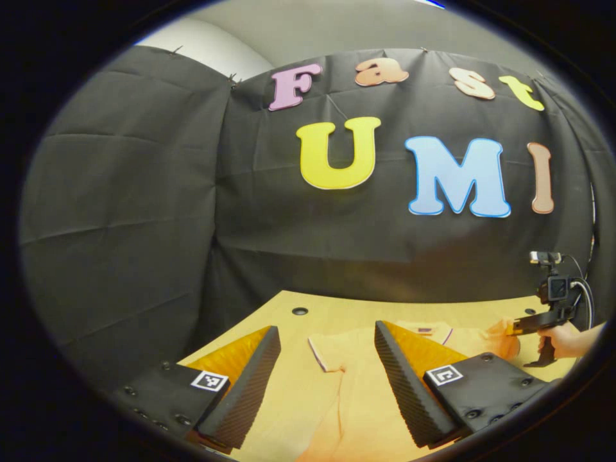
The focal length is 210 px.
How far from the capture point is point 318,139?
82.4 cm

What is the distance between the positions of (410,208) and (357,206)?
201 millimetres

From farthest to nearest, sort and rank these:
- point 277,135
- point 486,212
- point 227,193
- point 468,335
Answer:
point 227,193, point 277,135, point 486,212, point 468,335

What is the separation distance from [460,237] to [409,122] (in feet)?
1.793

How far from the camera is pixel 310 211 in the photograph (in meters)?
0.847

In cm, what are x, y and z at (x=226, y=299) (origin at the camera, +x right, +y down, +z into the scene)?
(-49.4, 45.5, 109.4)

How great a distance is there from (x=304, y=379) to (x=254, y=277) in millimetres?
697

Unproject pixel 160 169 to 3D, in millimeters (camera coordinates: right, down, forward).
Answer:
(-739, -348, 786)

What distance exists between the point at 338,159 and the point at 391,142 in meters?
0.234

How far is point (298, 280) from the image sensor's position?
885 millimetres

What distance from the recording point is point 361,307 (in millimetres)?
702

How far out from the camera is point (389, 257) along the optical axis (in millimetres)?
722

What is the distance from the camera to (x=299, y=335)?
54.0cm

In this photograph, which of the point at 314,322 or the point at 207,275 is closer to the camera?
the point at 314,322

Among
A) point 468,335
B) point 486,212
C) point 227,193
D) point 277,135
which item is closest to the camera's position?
point 468,335

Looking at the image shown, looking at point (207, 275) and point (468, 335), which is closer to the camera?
point (468, 335)

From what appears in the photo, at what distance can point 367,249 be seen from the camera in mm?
755

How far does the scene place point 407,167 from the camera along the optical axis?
0.678m

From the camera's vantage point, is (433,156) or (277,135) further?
(277,135)

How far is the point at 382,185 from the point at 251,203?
614 mm

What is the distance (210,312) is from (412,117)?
150.0 centimetres

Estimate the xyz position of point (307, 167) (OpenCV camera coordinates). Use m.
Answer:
(-0.007, -0.314, 0.852)

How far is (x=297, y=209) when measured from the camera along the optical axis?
871 millimetres
